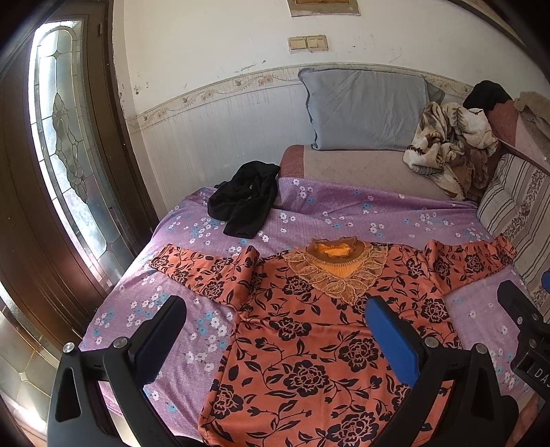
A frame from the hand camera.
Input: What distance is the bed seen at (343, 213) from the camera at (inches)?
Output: 28 inches
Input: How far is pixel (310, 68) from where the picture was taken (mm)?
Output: 673 millimeters
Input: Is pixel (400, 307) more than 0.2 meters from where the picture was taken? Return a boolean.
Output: true
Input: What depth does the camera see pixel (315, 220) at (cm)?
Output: 69 centimeters
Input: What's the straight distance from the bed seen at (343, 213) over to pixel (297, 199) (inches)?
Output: 7 inches
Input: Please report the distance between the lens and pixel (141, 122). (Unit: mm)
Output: 929 millimeters
